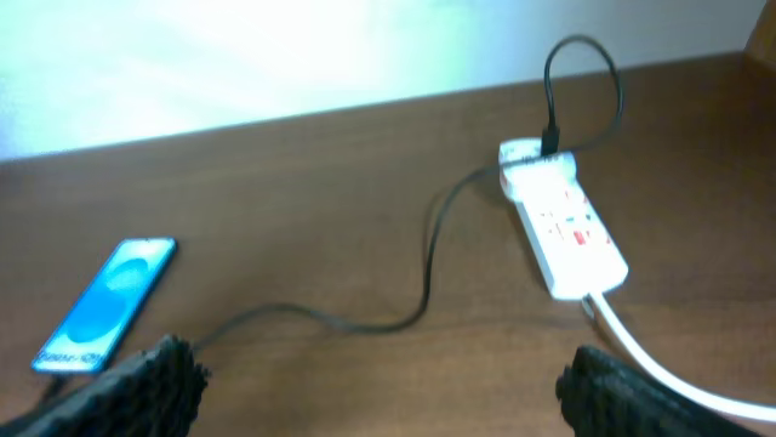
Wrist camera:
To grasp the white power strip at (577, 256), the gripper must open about 7 cm.
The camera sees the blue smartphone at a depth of 36 cm.
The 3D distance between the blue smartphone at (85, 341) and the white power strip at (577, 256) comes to 45 cm.
